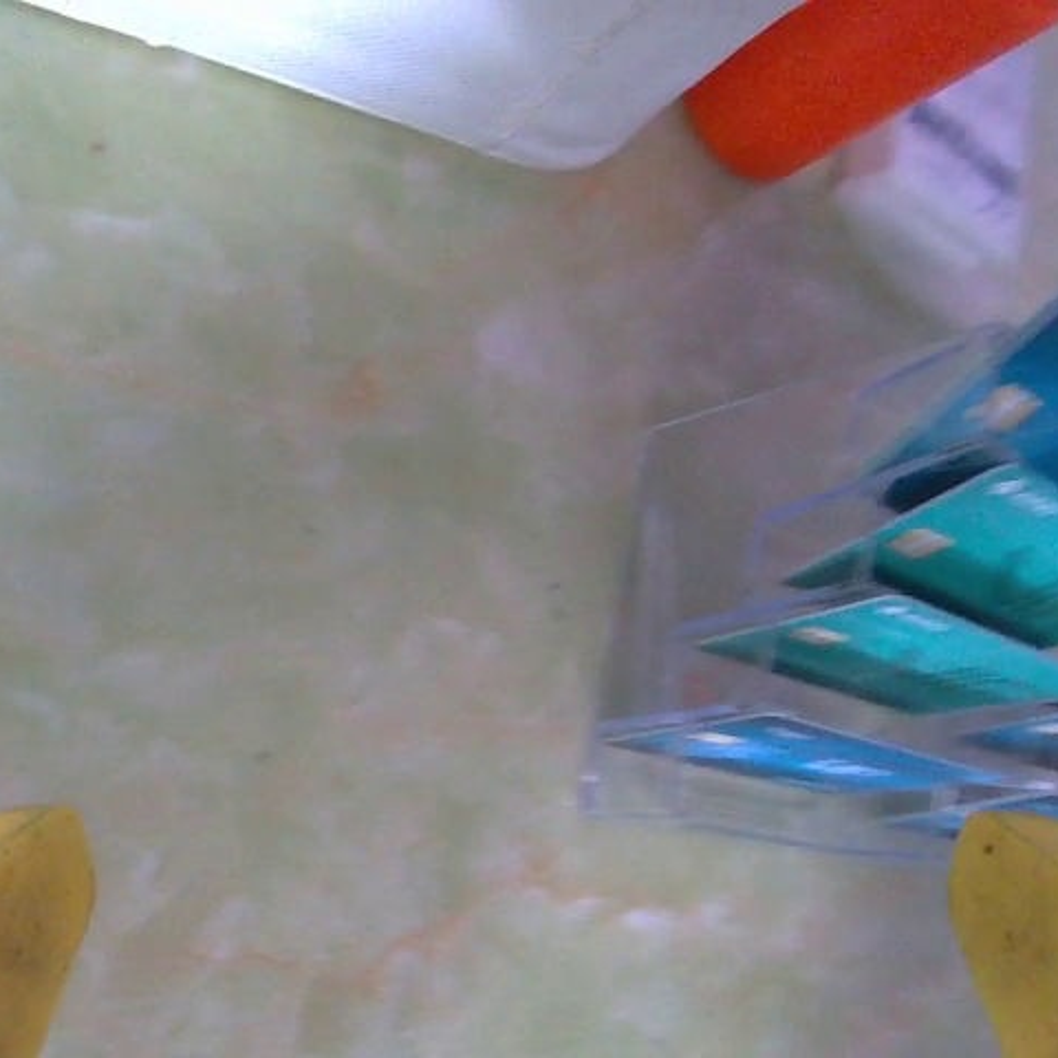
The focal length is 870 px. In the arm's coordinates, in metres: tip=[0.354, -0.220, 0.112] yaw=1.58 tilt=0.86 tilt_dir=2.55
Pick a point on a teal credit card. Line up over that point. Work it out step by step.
Teal credit card: at (1008, 549)
Spot straight below the gripper: (259, 739)
Error right in the image ≈ 0.128 m
Error up in the image ≈ 0.040 m
Image right, in the arm's axes = (cos(yaw), sin(yaw)) = (cos(1.58), sin(1.58)) = (-0.009, 1.000)
Image up, in the arm's axes = (-sin(yaw), cos(yaw)) = (-1.000, -0.009)
Move = error right · image right + error up · image up = 0.128 · (-0.009, 1.000) + 0.040 · (-1.000, -0.009) = (-0.041, 0.128) m
New position = tip + move = (0.354, -0.220) + (-0.041, 0.128) = (0.313, -0.092) m
Length of the move = √((-0.041)² + 0.128²) = 0.134 m
Already lined up (within 0.02 m)? 0.134 ≥ 0.02, so no
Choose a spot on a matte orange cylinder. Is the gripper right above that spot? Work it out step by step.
Matte orange cylinder: at (827, 71)
Spot straight below the gripper: (259, 739)
Error right in the image ≈ 0.125 m
Error up in the image ≈ 0.170 m
Image right, in the arm's axes = (cos(yaw), sin(yaw)) = (cos(1.58), sin(1.58)) = (-0.009, 1.000)
Image up, in the arm's axes = (-sin(yaw), cos(yaw)) = (-1.000, -0.009)
Move = error right · image right + error up · image up = 0.125 · (-0.009, 1.000) + 0.170 · (-1.000, -0.009) = (-0.171, 0.123) m
New position = tip + move = (0.354, -0.220) + (-0.171, 0.123) = (0.183, -0.097) m
Length of the move = √((-0.171)² + 0.123²) = 0.211 m
Lined up (within 0.02 m)? 0.211 ≥ 0.02, so no
